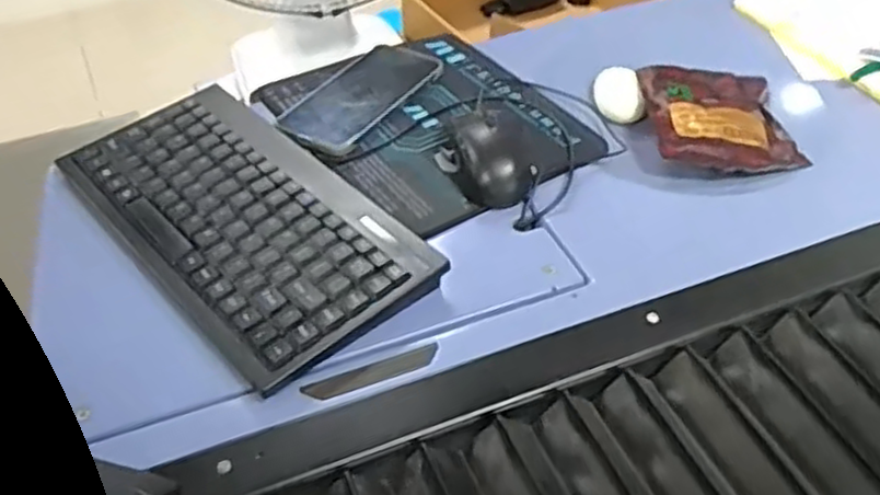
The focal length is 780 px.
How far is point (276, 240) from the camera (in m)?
0.54
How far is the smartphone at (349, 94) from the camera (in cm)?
68.1
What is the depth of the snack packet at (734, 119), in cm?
68.8
